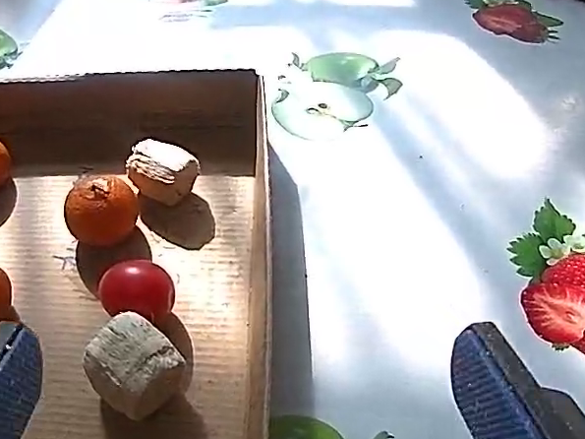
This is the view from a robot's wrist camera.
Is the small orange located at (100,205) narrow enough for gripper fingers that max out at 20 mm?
no
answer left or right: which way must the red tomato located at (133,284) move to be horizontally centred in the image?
right
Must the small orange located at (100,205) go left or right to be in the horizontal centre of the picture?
right
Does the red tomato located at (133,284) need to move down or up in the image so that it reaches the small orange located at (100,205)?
up
